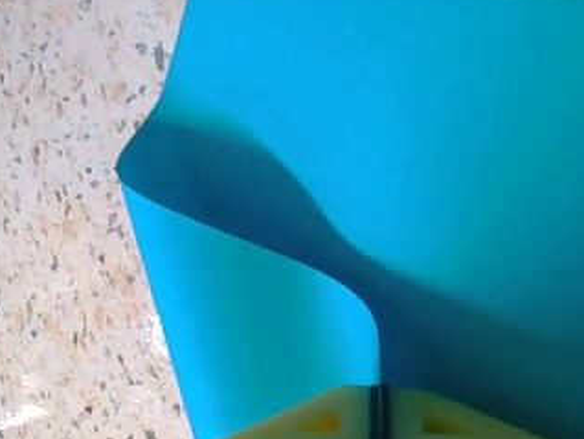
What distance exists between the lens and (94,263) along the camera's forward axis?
156mm

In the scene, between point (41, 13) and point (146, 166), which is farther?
point (41, 13)

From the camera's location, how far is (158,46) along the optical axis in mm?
131

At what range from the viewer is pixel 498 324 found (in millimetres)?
86

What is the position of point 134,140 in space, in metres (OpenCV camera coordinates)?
(-0.028, -0.015, 0.134)

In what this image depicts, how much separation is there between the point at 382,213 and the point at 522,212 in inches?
0.81

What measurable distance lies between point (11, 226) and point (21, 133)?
0.93 inches

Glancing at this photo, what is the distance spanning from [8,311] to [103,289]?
46 millimetres

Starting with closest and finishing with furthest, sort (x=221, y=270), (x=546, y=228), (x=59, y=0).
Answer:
(x=546, y=228), (x=221, y=270), (x=59, y=0)

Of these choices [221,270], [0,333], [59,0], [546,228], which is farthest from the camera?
[0,333]

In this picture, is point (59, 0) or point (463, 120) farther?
point (59, 0)

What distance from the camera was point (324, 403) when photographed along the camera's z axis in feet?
0.281

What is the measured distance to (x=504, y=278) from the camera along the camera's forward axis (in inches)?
3.35

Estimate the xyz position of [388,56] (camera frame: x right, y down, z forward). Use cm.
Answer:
(1.3, -2.2, 9.3)

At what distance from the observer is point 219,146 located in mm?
119

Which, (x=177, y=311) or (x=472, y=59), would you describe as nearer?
(x=472, y=59)

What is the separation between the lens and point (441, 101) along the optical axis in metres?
0.088

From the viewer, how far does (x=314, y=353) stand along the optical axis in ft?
0.358

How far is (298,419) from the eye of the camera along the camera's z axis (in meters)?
0.082

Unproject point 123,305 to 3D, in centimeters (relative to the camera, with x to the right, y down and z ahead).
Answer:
(-3.3, 1.7, 15.0)

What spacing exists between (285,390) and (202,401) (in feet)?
0.067

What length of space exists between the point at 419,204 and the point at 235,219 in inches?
1.39

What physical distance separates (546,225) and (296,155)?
4.0 centimetres
